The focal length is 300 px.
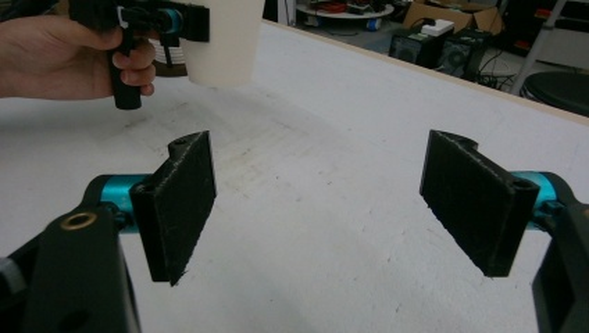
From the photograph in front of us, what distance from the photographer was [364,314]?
0.565ft

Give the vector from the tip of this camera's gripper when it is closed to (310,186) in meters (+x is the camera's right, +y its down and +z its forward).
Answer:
(0.005, 0.011, 0.140)

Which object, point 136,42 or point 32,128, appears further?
point 32,128

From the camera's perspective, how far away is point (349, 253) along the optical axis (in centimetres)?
20.4

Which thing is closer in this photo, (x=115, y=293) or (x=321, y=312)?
(x=115, y=293)

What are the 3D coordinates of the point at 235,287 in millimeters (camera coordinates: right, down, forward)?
(-36, 74, 184)

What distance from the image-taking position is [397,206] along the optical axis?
0.237 metres

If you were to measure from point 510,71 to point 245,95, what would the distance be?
2.249 metres

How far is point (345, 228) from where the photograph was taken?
0.722 feet

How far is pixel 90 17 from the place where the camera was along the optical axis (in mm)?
208

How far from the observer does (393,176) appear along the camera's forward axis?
26.3 cm

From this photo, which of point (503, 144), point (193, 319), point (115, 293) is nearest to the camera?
point (115, 293)

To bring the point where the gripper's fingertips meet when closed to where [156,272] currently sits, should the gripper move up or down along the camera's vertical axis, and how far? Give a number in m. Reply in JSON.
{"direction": "down", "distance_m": 0.021}

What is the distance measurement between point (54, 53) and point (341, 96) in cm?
28.4

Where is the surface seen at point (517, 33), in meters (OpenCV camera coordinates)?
(1.635, -0.969, 2.194)

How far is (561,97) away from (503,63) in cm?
152.9

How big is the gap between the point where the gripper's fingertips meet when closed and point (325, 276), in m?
0.101

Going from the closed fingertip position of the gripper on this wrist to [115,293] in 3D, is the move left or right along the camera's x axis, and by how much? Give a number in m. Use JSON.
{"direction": "left", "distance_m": 0.038}

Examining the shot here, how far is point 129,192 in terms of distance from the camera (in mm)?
72

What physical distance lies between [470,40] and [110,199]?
184.1cm

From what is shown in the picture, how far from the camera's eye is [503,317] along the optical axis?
0.172m

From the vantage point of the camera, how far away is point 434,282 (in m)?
0.188

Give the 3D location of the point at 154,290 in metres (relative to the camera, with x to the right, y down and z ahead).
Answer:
(-0.084, 0.076, 0.182)

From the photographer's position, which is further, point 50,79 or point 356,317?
point 50,79

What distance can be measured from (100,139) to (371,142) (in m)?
0.271

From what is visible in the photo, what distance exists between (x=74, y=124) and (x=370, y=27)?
3.015 meters

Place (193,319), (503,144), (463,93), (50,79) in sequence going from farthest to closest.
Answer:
1. (463,93)
2. (503,144)
3. (50,79)
4. (193,319)
